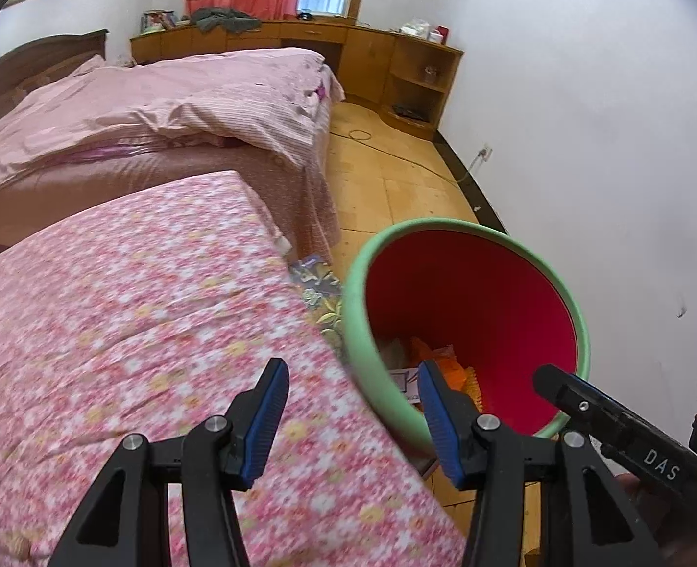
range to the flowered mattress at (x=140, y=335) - 19 centimetres
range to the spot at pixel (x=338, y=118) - 215 centimetres
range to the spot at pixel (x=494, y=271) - 33 centimetres
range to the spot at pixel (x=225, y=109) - 55 centimetres
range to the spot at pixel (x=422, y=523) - 13 centimetres
